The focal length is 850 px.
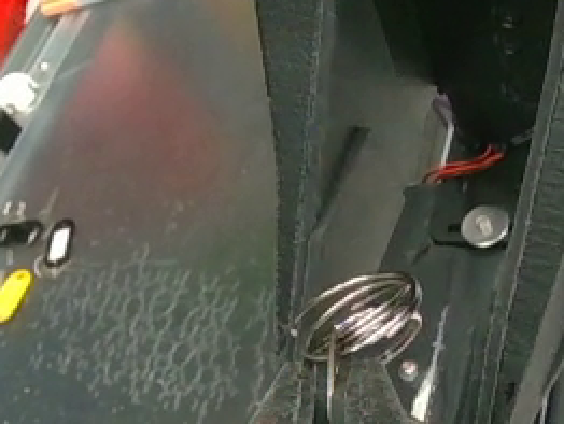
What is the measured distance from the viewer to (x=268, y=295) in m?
0.556

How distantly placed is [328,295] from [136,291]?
1.572 feet

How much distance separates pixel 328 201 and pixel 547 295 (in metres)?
0.043

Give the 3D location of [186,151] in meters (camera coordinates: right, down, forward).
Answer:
(-0.074, -0.047, 0.686)

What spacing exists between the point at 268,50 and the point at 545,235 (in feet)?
0.187

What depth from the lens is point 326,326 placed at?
0.479ft

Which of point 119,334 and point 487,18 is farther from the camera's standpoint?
point 119,334

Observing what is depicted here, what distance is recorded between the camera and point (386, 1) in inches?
6.14

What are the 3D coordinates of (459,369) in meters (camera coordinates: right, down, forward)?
(0.100, 0.088, 0.461)

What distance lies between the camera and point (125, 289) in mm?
620

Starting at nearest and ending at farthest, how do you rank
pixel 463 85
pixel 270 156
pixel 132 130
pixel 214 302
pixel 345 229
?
1. pixel 345 229
2. pixel 463 85
3. pixel 214 302
4. pixel 270 156
5. pixel 132 130

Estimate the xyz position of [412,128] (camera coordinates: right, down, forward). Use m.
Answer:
(0.027, -0.017, 0.173)

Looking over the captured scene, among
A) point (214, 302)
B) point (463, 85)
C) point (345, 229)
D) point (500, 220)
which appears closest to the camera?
point (345, 229)

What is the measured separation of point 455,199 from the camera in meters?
0.532

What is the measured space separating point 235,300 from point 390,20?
1.380ft

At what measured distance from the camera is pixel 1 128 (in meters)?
0.799

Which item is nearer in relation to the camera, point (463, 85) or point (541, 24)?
point (541, 24)

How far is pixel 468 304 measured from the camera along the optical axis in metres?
0.481

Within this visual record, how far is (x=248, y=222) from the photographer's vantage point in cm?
60.5

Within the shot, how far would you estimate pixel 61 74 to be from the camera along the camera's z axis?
844mm

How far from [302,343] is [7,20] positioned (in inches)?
54.97

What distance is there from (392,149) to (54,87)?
71.6 centimetres
